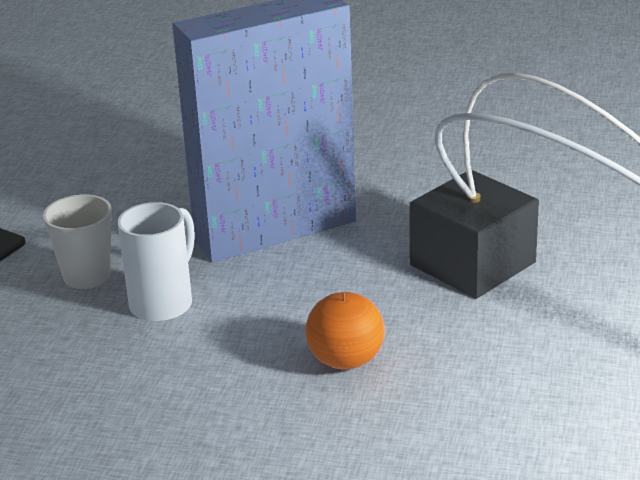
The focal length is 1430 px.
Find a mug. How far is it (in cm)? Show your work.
Pixel: (157, 259)
Edge pixels: (156, 202), (156, 320)
Size in the image = 320 − 202 = 118 px
Physical size ≈ 12.9 cm
Depth = focal length × physical size ÷ size in the image = 1430 × 12.9 ÷ 118 = 156.3 cm
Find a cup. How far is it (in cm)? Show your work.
Pixel: (81, 239)
Edge pixels: (77, 195), (77, 288)
Size in the image = 288 − 195 = 93 px
Physical size ≈ 10.6 cm
Depth = focal length × physical size ÷ size in the image = 1430 × 10.6 ÷ 93 = 163.0 cm
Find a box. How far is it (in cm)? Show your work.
Pixel: (267, 123)
Edge pixels: (184, 137), (352, 120)
Size in the image = √((352 − 184)² + (137 − 120)²) = 169 px
Physical size ≈ 19.5 cm
Depth = focal length × physical size ÷ size in the image = 1430 × 19.5 ÷ 169 = 165.0 cm
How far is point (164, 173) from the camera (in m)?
1.843
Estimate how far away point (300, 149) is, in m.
1.637
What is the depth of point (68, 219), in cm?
163.5
